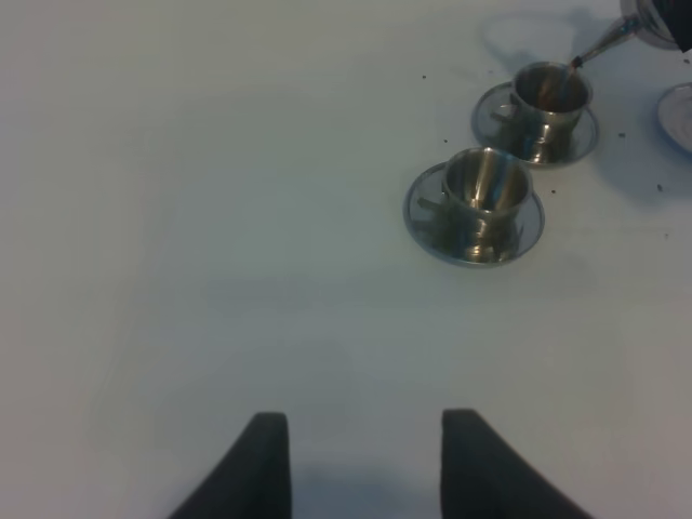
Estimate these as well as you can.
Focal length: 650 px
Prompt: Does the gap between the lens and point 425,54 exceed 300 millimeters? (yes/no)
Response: yes

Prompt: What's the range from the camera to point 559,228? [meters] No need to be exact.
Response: I'd estimate 0.45 meters.

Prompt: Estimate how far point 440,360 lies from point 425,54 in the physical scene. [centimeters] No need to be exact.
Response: I'd say 28 centimeters.

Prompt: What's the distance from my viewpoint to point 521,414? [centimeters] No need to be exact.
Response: Looks like 37 centimeters.

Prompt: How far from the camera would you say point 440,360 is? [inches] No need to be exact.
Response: That's 15 inches.

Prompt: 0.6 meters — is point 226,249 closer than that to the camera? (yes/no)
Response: yes

